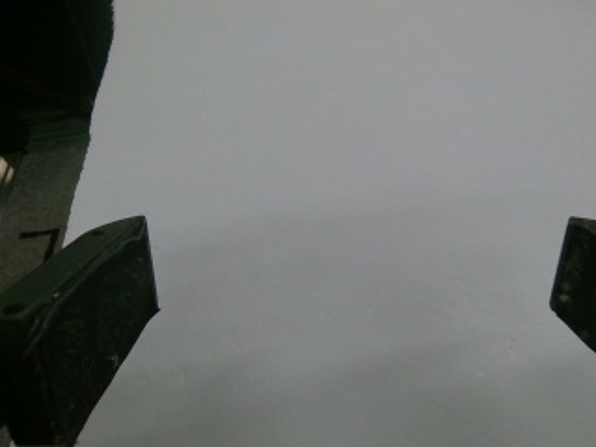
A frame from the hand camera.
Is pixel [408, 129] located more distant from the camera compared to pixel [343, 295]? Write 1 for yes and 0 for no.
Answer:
1
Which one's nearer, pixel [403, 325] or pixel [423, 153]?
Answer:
Pixel [403, 325]
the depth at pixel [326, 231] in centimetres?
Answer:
Roughly 16.4 centimeters
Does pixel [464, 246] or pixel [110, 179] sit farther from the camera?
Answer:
Pixel [110, 179]
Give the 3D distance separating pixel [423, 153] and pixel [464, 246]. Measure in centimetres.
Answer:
Roughly 5.4 centimeters
